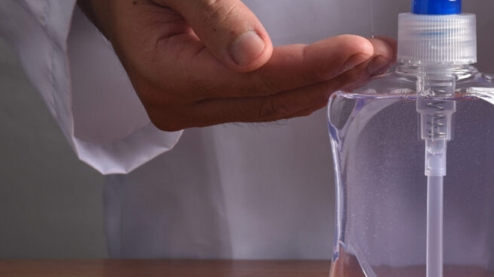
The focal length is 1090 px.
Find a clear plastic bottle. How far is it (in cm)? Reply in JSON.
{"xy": [438, 165], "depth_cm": 47.0}
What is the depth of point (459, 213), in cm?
48.2
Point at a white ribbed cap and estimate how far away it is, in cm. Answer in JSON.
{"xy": [437, 38], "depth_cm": 44.2}
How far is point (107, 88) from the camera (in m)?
0.561
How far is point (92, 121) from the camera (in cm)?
56.3
